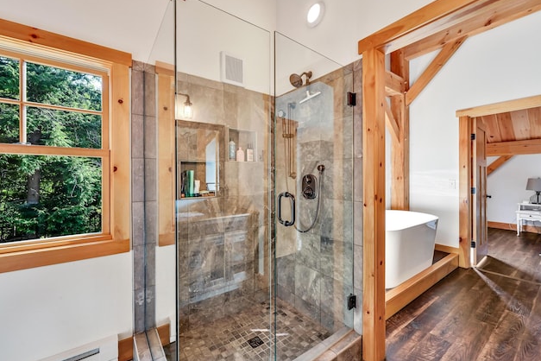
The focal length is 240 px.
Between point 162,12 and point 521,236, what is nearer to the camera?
point 162,12

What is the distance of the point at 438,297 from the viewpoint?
2.55m

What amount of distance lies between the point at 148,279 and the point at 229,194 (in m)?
0.94

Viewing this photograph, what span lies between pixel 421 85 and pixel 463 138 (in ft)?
3.45

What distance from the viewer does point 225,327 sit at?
201 cm

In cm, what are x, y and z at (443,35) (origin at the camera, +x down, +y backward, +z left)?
(-164, -269, -196)

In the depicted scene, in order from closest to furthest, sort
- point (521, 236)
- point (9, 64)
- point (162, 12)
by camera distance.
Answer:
point (9, 64) < point (162, 12) < point (521, 236)

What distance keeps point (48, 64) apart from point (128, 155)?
0.74 m

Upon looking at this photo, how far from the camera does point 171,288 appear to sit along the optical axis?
155cm

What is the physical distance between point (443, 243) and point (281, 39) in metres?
3.72

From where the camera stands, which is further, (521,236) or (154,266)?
(521,236)

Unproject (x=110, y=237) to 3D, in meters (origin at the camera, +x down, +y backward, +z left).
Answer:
(0.41, -1.70, 1.16)

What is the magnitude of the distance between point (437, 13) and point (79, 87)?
2.29m

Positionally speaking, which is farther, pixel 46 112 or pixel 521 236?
pixel 521 236

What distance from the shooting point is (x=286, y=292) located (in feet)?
7.20

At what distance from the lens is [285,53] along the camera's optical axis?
6.76 feet

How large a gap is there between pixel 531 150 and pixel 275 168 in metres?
6.14

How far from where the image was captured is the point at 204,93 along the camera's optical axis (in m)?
2.02

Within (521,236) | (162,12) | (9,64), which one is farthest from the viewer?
(521,236)

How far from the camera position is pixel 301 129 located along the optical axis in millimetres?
2174

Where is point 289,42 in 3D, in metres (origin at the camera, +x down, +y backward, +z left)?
(-1.19, -2.04, -0.16)

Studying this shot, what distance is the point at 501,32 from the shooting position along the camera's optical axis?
315 centimetres

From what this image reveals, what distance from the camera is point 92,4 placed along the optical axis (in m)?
1.57
